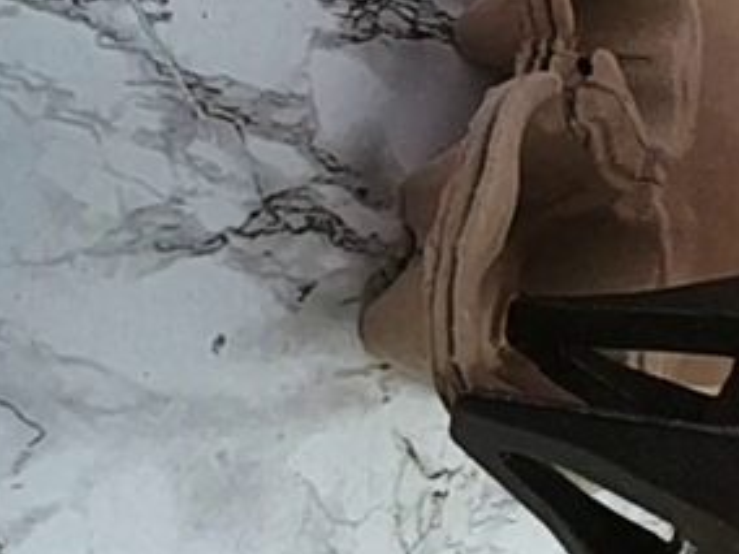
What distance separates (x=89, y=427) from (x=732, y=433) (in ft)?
0.439

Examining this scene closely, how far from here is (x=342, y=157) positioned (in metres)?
0.246

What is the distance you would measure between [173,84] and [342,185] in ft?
0.198

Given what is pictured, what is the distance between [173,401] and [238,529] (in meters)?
0.038

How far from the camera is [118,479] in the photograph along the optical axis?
188 mm

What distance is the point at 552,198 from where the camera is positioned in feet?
0.852

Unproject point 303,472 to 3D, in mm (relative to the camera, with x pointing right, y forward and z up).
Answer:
(-17, 229, -52)

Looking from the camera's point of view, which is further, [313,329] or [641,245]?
[641,245]

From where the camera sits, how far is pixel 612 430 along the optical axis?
0.580 ft

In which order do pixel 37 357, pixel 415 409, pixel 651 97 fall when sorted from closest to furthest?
pixel 37 357 → pixel 415 409 → pixel 651 97

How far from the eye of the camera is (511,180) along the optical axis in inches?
8.49

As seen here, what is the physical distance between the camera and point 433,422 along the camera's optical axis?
269 millimetres

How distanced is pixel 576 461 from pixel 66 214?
122mm

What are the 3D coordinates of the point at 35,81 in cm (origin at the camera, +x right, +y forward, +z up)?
(-7.2, 17.7, 4.2)

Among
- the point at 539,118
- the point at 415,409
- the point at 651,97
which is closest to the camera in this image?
the point at 539,118

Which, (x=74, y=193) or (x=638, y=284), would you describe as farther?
(x=638, y=284)

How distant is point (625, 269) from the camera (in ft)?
0.893

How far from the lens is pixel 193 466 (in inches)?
8.01

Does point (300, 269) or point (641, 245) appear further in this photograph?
point (641, 245)

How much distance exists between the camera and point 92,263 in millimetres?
186

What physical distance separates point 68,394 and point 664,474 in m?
0.124

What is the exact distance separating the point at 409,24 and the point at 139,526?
0.173 metres

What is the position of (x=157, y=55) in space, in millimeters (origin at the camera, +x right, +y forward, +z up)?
(-50, 202, 53)
